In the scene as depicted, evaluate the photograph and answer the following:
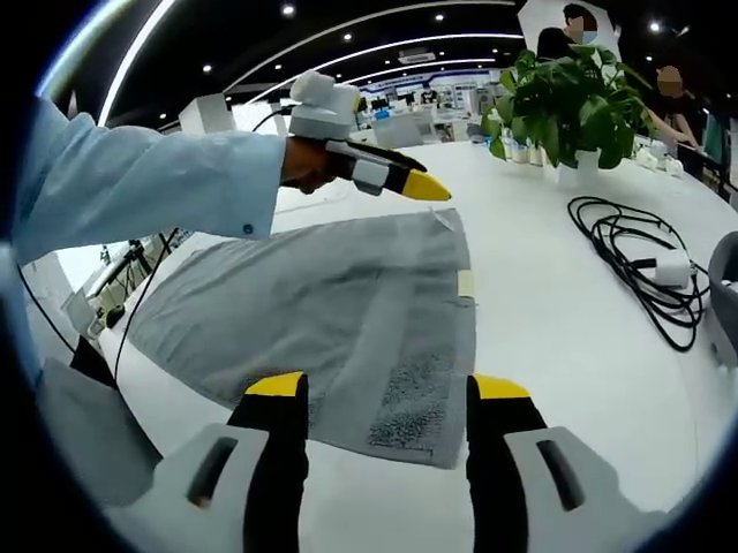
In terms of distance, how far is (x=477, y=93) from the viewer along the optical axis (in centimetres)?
272.1

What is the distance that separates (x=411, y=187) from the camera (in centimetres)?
22.1

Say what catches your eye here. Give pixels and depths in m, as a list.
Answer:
- flat grey towel (334, 311): 0.237 m

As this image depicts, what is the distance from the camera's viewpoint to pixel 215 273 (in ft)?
1.251

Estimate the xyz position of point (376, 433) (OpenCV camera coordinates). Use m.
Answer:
(-0.003, 0.106, 0.132)

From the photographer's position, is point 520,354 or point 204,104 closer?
point 520,354

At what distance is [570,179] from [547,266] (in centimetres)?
34.8

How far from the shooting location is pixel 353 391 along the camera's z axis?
0.530 feet

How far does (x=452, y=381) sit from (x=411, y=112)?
263.8 centimetres

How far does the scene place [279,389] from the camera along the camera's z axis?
86 mm

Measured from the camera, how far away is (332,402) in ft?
0.512

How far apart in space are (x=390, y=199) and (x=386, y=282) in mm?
247

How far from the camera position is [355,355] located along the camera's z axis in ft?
0.616

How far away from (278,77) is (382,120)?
184.72 inches

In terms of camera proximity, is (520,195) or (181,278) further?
(181,278)

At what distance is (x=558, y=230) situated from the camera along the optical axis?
256mm

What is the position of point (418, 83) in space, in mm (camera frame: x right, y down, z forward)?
(939, -4745, 4797)

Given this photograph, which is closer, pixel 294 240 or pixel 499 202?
pixel 499 202
